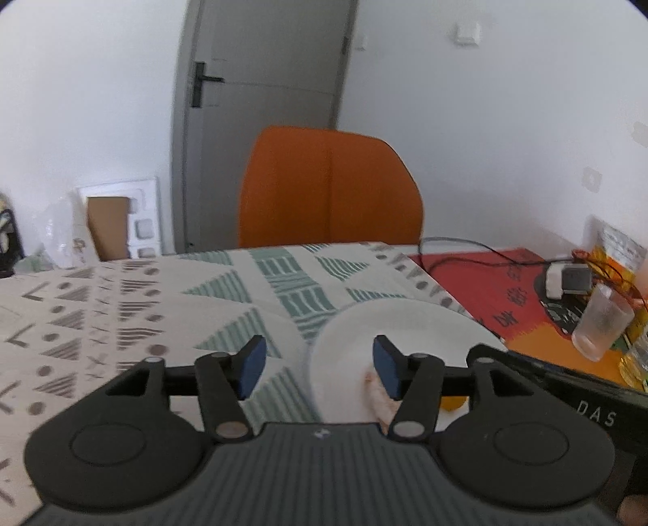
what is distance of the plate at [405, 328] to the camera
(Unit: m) 0.293 m.
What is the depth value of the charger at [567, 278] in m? 0.431 m.
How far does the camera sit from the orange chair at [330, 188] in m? 0.714 m.
